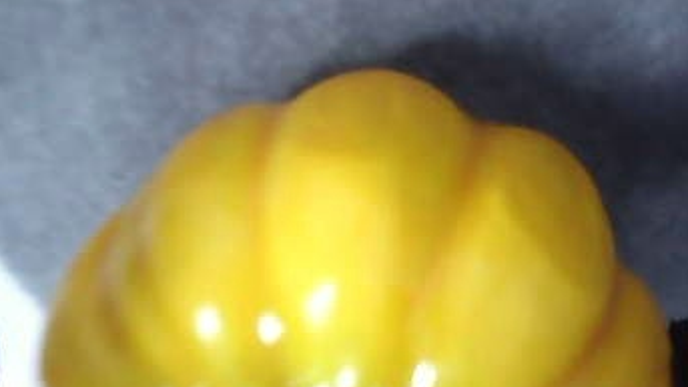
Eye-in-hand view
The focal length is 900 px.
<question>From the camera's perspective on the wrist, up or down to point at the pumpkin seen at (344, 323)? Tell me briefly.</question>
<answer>Up.</answer>
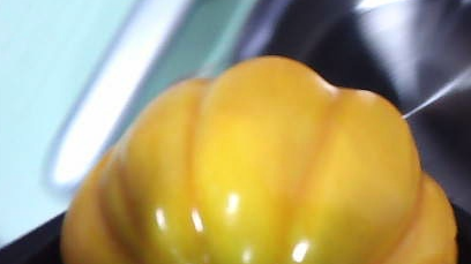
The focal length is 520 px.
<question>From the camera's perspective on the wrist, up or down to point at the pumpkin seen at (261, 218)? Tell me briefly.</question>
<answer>Up.</answer>
